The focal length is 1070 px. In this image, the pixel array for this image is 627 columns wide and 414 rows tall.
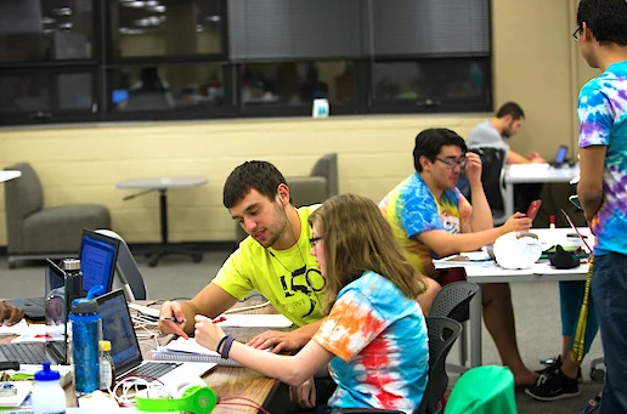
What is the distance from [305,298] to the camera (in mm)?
3376

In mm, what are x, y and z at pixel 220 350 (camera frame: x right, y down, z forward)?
(-235, 363, 2709)

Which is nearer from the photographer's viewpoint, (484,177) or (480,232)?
(480,232)

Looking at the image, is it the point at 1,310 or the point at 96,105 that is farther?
the point at 96,105

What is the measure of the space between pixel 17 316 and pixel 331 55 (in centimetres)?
644

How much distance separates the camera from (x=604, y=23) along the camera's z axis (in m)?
3.15

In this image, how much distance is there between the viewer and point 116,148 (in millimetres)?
9391

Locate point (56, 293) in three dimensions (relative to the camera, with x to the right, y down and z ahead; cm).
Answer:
(-73, 25, 305)

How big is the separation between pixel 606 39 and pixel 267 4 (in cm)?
652

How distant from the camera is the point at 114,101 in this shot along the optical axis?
31.7ft

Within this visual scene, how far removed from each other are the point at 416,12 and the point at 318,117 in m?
1.26

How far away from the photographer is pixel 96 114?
379 inches

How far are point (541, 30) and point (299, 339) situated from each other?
6.74 metres

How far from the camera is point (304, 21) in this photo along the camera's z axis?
31.0 feet

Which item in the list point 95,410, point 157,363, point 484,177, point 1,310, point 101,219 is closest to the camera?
point 95,410

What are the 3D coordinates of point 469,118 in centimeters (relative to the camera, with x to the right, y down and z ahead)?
(135, -77, 931)

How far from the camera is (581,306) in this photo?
4509mm

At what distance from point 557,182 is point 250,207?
19.9ft

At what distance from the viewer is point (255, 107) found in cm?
962

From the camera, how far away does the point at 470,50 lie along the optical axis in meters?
9.46

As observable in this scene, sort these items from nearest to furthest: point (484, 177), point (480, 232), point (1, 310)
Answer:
point (1, 310), point (480, 232), point (484, 177)

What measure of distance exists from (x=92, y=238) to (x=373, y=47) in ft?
20.8

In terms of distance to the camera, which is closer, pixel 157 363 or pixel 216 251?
pixel 157 363
